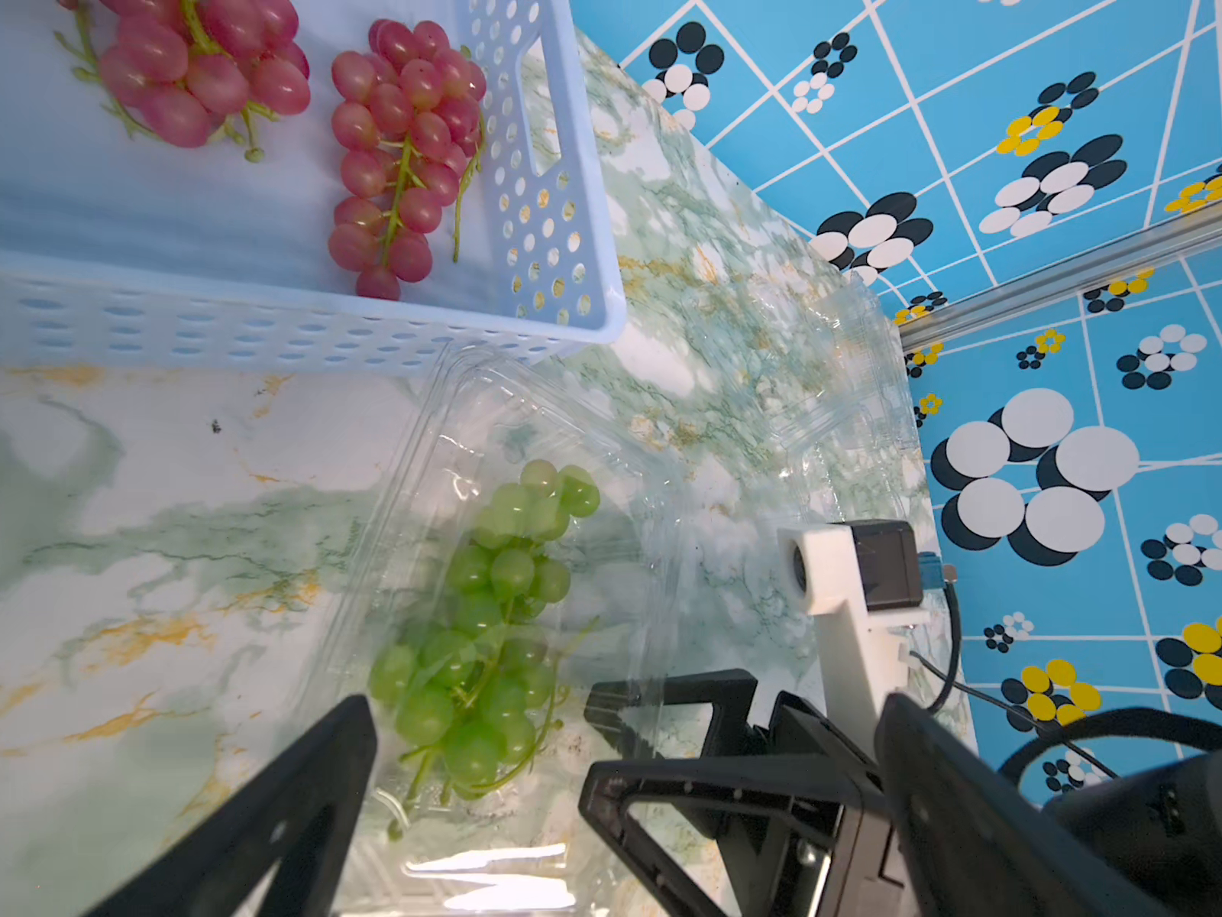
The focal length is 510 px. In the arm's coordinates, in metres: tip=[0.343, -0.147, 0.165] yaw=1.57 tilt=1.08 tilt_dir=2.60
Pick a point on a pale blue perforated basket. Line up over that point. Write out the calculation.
Pale blue perforated basket: pixel (557, 199)
Where the gripper would land: (343, 688)
Offset right in the image: about 0.036 m
Offset up in the image: about 0.202 m
Image right, in the arm's axes = (cos(yaw), sin(yaw)) = (cos(1.57), sin(1.57)) = (0.001, 1.000)
Image up, in the arm's axes = (-sin(yaw), cos(yaw)) = (-1.000, 0.001)
Move = offset right * image right + offset up * image up = 0.036 * (0.001, 1.000) + 0.202 * (-1.000, 0.001) = (-0.202, 0.036) m
Target = tip + move = (0.343, -0.147) + (-0.202, 0.036) = (0.141, -0.111) m
Distance to move = sqrt((-0.202)^2 + 0.036^2) = 0.205 m
Lined up before the move (within 0.02 m)? 0.205 >= 0.02, so no
